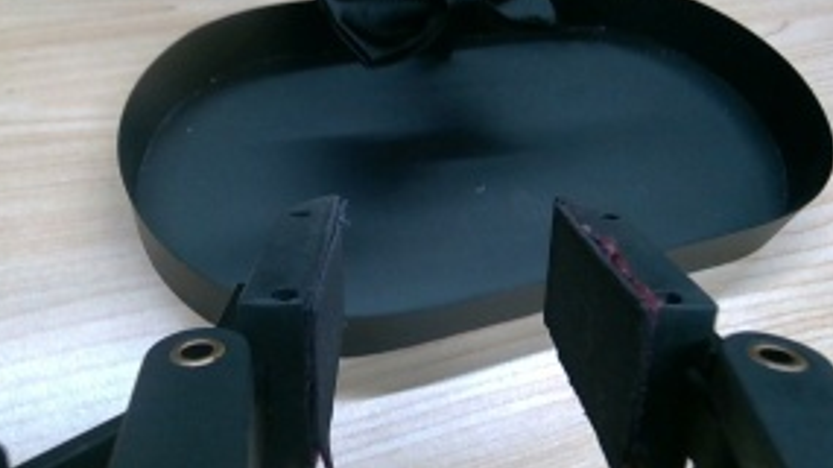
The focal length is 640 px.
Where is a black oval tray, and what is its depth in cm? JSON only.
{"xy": [638, 112], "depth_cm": 30.4}
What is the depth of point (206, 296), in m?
0.199
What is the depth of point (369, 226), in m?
0.243
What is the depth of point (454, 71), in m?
0.304
